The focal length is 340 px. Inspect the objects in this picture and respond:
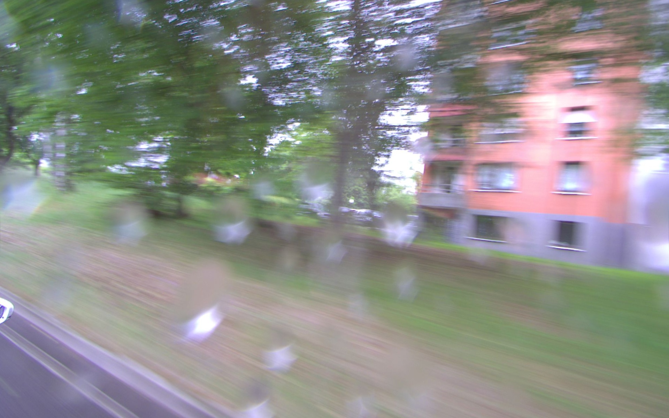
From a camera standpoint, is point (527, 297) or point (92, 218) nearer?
point (527, 297)

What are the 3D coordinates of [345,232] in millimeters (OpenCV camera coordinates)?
(108, 156, 3802)

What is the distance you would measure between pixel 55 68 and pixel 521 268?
8206mm

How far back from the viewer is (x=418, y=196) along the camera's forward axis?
21699 mm

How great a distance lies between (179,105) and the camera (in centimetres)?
555

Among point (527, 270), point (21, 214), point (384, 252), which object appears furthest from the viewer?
point (21, 214)

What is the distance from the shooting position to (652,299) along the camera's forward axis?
504 cm

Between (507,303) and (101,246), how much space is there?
6924mm

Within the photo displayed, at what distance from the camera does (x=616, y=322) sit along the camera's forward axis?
378 centimetres

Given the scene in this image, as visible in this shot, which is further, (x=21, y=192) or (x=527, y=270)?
(x=21, y=192)

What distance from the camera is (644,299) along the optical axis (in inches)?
196

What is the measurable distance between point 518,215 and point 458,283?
15.1 m

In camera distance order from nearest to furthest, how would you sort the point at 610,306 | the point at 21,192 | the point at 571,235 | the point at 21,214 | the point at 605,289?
the point at 610,306 < the point at 605,289 < the point at 21,214 < the point at 21,192 < the point at 571,235

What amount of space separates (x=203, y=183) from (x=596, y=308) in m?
21.8

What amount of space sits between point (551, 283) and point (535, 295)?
0.93 metres

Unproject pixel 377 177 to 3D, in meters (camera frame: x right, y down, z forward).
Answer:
(0.59, -0.56, 4.84)

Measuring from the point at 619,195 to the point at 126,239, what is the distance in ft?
72.7

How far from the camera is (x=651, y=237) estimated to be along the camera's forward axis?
16927mm

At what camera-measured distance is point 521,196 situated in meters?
18.3

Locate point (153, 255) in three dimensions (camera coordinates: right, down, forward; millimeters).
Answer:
(-3125, 611, 5870)

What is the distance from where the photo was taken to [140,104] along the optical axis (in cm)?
646

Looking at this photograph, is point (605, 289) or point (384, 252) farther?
point (384, 252)

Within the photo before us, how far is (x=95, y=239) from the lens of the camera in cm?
691
